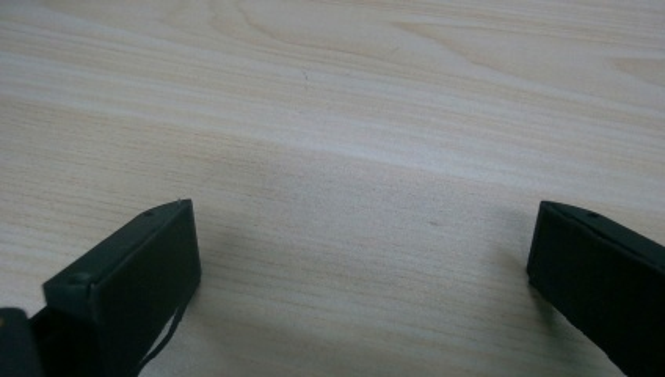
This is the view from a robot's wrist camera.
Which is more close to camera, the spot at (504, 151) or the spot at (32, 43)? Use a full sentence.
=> The nearer to the camera, of the spot at (504, 151) and the spot at (32, 43), is the spot at (504, 151).
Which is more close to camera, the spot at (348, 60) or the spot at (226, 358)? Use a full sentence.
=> The nearer to the camera, of the spot at (348, 60) and the spot at (226, 358), is the spot at (226, 358).
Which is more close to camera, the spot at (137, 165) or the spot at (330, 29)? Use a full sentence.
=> The nearer to the camera, of the spot at (137, 165) and the spot at (330, 29), is the spot at (137, 165).
